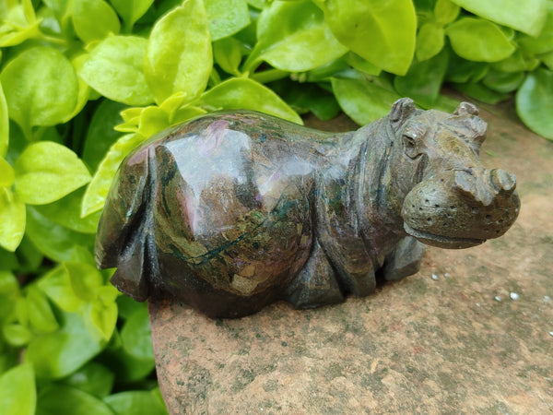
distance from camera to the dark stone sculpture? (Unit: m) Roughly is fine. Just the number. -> 0.22
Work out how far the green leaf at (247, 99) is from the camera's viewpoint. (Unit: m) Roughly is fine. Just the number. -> 0.26
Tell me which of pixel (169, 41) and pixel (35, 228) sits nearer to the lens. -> pixel (169, 41)
